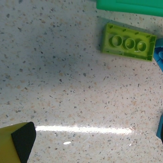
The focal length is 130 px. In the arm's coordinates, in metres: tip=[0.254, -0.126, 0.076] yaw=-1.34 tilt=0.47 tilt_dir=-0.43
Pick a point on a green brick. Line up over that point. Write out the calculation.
Green brick: at (128, 42)
Spot straight below the gripper: (81, 104)
Offset right in the image ≈ 0.054 m
Offset up in the image ≈ 0.073 m
Image right, in the arm's axes = (cos(yaw), sin(yaw)) = (cos(-1.34), sin(-1.34)) = (0.229, -0.973)
Image up, in the arm's axes = (-sin(yaw), cos(yaw)) = (0.973, 0.229)
Move = offset right × image right + offset up × image up = 0.054 × (0.229, -0.973) + 0.073 × (0.973, 0.229) = (0.083, -0.036) m
Target = tip + move = (0.254, -0.126) + (0.083, -0.036) = (0.337, -0.162) m
Distance to move = √(0.083² + (-0.036)²) = 0.090 m
Lined up already (within 0.02 m)? 0.090 ≥ 0.02, so no
